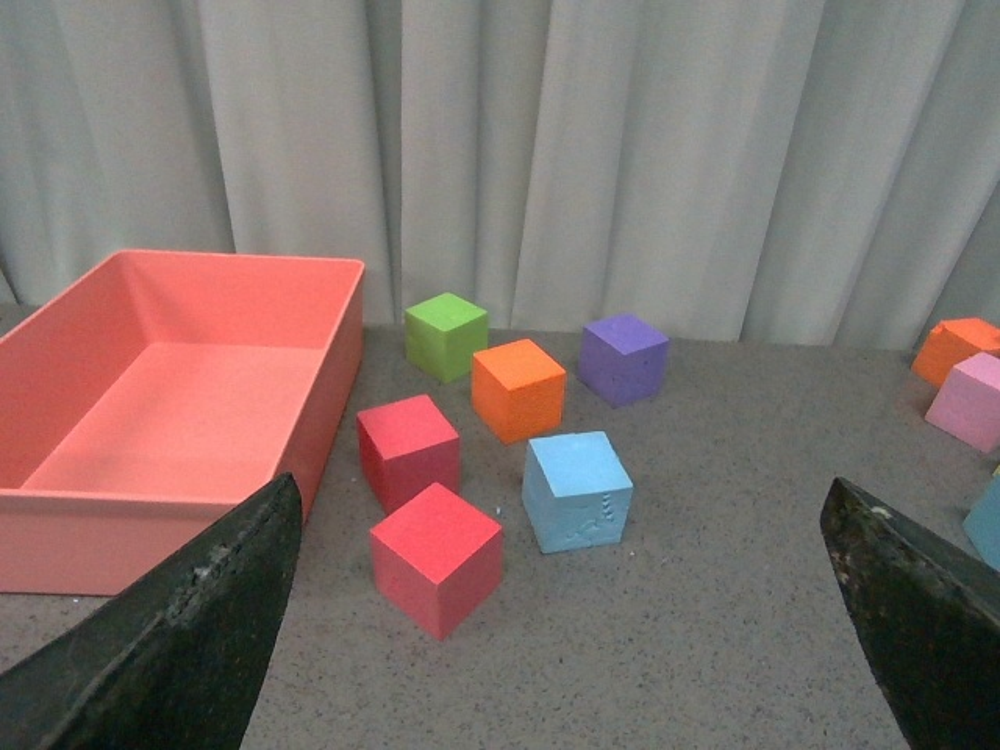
A graduated filter darkens the photo progressively toward its bottom edge. Which of the purple cube at 622,352 or the red cube at 439,547 gets darkened more?
The red cube
If a finger tracing straight across the picture must touch the purple cube at 622,352 before the red cube at 439,547, does it start from the right or left?
Right
With pixel x growing to the right, is the x of the red cube at 439,547 minus the x of the purple cube at 622,352 positive or negative?
Negative
Would the purple cube at 622,352 need a longer hook than the red cube at 439,547 to pull it in to the camera?
Yes
